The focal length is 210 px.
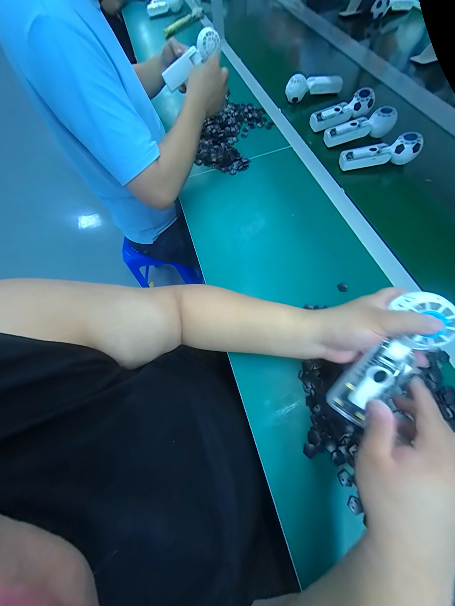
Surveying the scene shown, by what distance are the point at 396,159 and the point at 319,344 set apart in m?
0.554

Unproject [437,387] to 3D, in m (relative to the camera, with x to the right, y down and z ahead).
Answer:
(0.329, 0.132, 0.325)

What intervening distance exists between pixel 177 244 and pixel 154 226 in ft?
0.330

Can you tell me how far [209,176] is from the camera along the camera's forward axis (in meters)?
0.576

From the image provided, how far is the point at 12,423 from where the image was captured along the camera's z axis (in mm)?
138

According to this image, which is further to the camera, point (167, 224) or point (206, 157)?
point (167, 224)

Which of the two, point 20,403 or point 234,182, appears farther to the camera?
point 234,182

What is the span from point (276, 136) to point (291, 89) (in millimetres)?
167

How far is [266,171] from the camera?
55.0 cm

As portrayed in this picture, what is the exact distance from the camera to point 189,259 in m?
0.822

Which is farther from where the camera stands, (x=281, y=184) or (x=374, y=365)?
(x=281, y=184)

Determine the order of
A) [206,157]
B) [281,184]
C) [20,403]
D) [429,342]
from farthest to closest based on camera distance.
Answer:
1. [206,157]
2. [281,184]
3. [429,342]
4. [20,403]

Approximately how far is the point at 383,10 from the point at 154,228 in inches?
47.59

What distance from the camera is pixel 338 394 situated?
0.891 ft

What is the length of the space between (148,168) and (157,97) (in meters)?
0.472

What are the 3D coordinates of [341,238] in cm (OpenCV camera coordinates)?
(30.0, -17.1, 54.6)

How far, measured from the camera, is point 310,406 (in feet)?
1.106

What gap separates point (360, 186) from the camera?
0.538 m

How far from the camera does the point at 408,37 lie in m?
1.158

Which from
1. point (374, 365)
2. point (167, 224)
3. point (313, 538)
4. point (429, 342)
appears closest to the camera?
point (429, 342)

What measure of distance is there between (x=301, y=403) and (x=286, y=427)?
1.79 inches

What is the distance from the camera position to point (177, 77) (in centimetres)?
57.7

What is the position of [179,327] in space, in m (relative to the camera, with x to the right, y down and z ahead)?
(-0.076, 0.039, 0.330)
